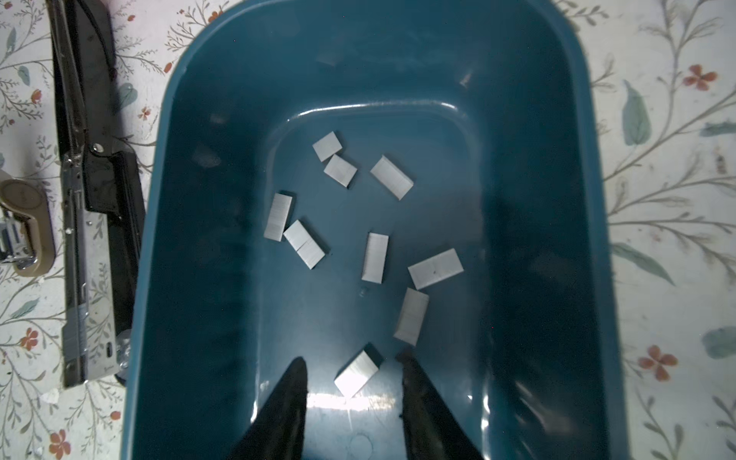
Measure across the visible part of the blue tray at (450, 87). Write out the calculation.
Actual size ≈ 16.5 cm
Edges: (145, 230), (606, 230)
Apparent size = 606 - 145 = 461 px
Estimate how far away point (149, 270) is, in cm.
10.4
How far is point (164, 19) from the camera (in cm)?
20.7
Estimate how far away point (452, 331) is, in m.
0.139
